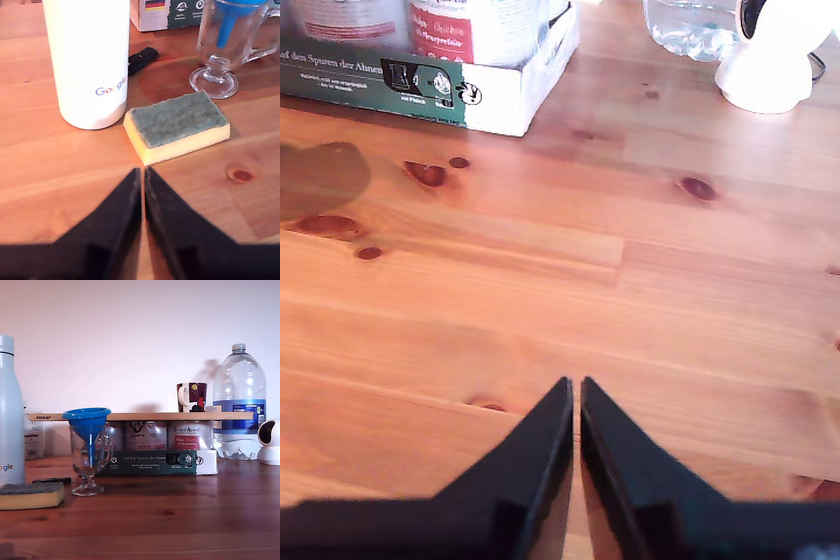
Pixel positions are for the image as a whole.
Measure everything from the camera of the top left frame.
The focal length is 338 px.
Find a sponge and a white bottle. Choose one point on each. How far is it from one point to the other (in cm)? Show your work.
Sponge: pixel (177, 126), depth ≈ 29.7 cm
White bottle: pixel (85, 19), depth ≈ 24.7 cm
Offset in the image plane ≈ 11.0 cm
Depth offset = 29.7 - 24.7 = 5.0 cm
Straight-line distance = √(offset in the image plane² + depth offset²) = √(11.0² + 5.0²) = 12.1 cm
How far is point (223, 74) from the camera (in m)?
0.376
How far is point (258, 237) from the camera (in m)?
0.250
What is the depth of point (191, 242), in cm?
7.8
